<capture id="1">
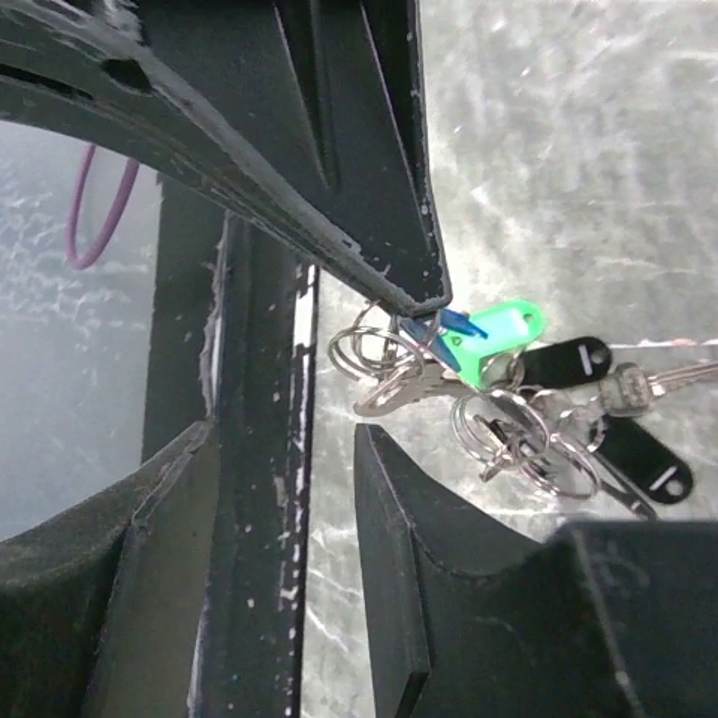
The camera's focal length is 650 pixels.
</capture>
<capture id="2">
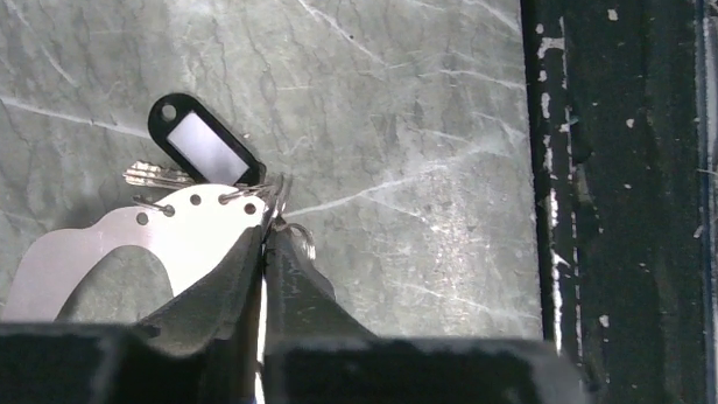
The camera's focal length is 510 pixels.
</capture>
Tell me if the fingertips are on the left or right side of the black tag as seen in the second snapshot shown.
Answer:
right
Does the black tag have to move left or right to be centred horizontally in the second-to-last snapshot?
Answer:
left
